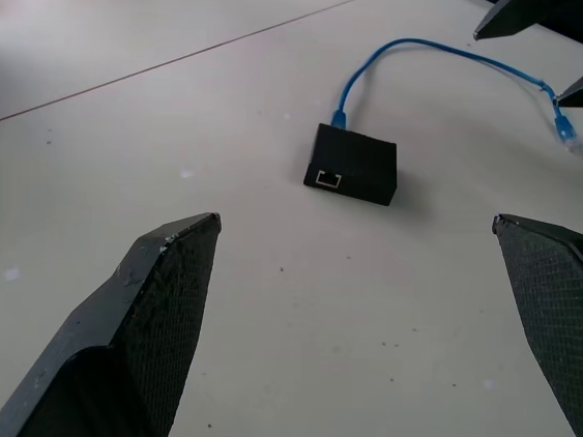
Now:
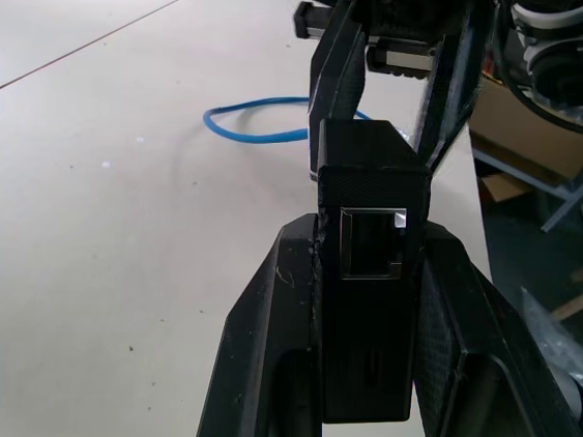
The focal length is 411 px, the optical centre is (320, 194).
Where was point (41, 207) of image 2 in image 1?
[226, 141]
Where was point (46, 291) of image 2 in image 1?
[217, 206]
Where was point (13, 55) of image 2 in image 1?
[227, 24]
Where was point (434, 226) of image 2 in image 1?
on the gripper
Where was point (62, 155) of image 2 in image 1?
[249, 104]
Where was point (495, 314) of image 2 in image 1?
on the gripper
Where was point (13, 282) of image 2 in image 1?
[195, 192]
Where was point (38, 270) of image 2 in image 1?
[215, 189]
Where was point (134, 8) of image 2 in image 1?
out of view
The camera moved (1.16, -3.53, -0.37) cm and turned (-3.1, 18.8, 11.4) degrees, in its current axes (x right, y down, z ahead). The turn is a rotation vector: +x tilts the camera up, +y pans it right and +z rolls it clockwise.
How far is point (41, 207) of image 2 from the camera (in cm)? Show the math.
In image 1: (226, 141)
Lens distortion: small
With the camera's turn undone = (226, 141) rotated by (3.1, -18.8, -11.4) degrees = (53, 146)
Disparity in y = 146 - 207 = -61 px
Pixels from centre = 146 - 194 = -48 px
Depth = (focal length * move down - pixels from centre * move ahead) / disparity = (411 * (-3.53) - (-48) * (-0.37)) / (-61) = (-1450.83 - 17.76) / (-61) = -1468.59 / (-61) = 24.1 cm
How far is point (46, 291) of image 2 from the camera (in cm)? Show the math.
In image 1: (217, 206)
Lens distortion: small
With the camera's turn undone = (217, 206) rotated by (3.1, -18.8, -11.4) degrees = (59, 222)
Disparity in y = 222 - 291 = -69 px
Pixels from centre = 222 - 194 = 28 px
Depth = (focal length * move down - pixels from centre * move ahead) / disparity = (411 * (-3.53) - 28 * (-0.37)) / (-69) = (-1450.83 - (-10.36)) / (-69) = -1440.47 / (-69) = 20.9 cm
